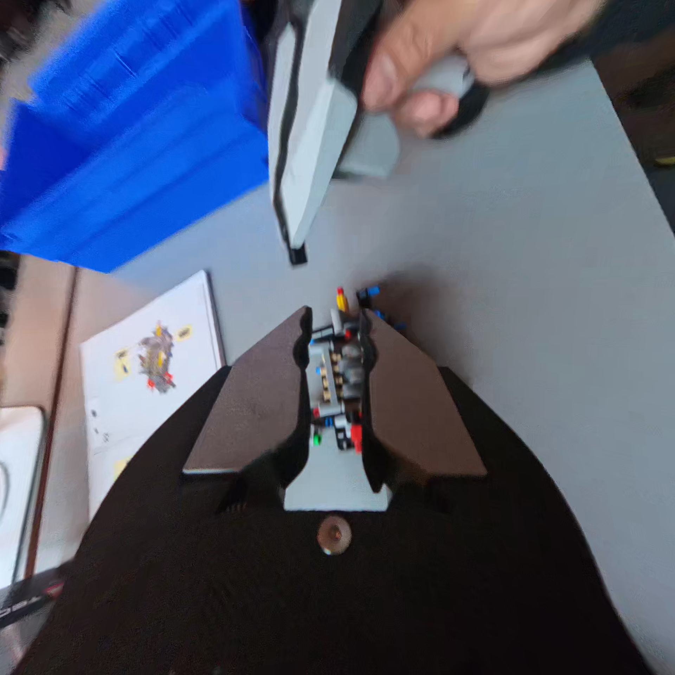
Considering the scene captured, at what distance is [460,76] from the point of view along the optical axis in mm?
161

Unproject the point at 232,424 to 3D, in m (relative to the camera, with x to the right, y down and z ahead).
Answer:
(-0.028, 0.023, 0.075)

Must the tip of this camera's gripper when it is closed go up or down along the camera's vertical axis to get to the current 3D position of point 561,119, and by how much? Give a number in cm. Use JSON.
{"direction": "up", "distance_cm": 13.0}

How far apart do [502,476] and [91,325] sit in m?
0.458

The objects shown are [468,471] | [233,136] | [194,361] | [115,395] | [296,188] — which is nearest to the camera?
[468,471]

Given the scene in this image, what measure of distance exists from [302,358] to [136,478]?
5.8cm

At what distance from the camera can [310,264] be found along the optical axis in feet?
0.802

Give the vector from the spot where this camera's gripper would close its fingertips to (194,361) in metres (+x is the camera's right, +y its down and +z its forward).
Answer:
(-0.135, 0.038, 0.117)

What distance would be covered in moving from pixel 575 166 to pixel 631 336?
0.111 meters

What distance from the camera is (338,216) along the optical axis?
0.243 m

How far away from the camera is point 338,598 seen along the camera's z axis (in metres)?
0.043

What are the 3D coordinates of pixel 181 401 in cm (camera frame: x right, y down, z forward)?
(-14.6, 6.0, 26.5)

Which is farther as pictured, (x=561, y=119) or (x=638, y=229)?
(x=561, y=119)

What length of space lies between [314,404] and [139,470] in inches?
6.17

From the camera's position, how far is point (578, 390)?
15.6cm

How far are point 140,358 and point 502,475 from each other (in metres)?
0.341

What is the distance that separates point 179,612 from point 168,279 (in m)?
0.337

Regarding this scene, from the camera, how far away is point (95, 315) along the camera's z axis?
14.06 inches

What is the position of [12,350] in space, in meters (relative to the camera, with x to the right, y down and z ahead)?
(-0.489, 0.020, 0.426)

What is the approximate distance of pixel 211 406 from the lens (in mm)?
80

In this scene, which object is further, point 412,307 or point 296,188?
point 412,307

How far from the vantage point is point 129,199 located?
265mm

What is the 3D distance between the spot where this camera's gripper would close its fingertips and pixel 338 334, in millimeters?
34

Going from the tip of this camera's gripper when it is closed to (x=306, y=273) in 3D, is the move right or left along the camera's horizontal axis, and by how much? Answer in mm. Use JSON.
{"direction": "left", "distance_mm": 26}

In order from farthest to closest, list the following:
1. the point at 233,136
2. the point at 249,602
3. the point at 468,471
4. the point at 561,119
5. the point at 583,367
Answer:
the point at 233,136 > the point at 561,119 > the point at 583,367 > the point at 468,471 > the point at 249,602

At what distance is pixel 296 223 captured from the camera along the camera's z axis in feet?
0.438

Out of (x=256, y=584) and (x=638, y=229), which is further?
(x=638, y=229)
